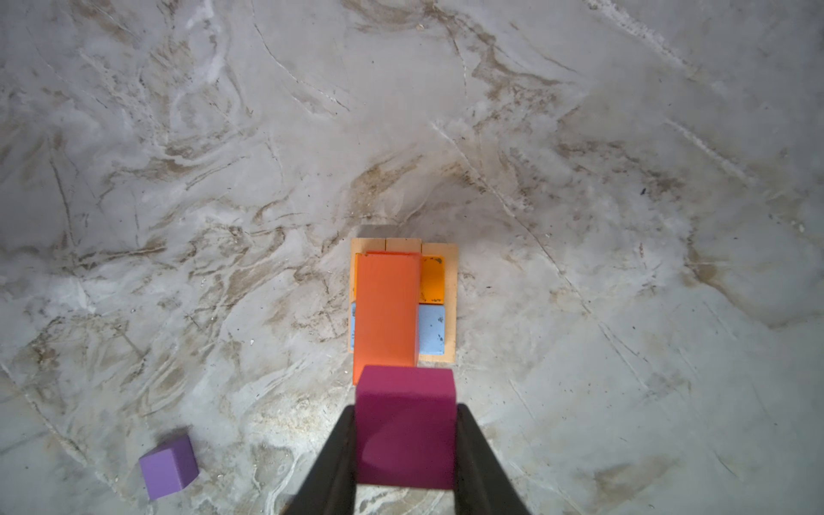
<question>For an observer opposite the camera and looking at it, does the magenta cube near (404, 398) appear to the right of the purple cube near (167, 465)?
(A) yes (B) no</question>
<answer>(B) no</answer>
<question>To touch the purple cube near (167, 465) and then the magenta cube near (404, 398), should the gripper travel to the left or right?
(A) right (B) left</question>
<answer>(A) right</answer>
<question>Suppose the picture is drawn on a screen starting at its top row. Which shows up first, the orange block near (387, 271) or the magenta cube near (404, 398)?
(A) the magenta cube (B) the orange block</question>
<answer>(B) the orange block</answer>
